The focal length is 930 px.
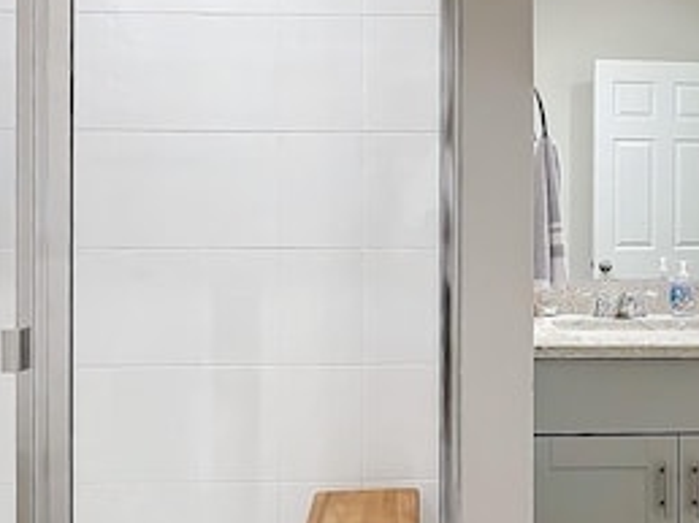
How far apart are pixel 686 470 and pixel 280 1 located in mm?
1409

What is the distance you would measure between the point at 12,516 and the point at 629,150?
1.88 metres

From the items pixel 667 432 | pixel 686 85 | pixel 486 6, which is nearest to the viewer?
pixel 486 6

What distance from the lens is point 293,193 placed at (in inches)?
71.8

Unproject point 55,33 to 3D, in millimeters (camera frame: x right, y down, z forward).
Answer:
(-532, -420, 1763)

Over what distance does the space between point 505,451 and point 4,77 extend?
1.14 meters

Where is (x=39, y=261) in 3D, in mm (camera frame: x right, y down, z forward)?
(-559, -3, 1778)

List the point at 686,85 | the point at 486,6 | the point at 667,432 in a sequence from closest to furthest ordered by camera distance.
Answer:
the point at 486,6 → the point at 667,432 → the point at 686,85

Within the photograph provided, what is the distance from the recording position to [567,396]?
2183 millimetres

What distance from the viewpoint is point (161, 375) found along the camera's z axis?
1832 millimetres

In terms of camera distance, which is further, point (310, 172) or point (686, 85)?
point (686, 85)

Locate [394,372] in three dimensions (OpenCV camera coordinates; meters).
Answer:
(0.09, 0.21, 1.82)

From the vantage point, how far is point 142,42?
178cm

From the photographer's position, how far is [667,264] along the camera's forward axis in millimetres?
2717

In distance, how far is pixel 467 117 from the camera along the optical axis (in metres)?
1.61

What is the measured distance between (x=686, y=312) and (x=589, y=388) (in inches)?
27.3

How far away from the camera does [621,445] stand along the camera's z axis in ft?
7.13

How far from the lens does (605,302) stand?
269 cm

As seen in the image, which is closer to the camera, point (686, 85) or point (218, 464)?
point (218, 464)

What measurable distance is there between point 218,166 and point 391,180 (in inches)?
13.0

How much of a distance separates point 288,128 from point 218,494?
72cm

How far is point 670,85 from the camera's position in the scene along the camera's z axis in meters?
2.69

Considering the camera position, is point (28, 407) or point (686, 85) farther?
point (686, 85)
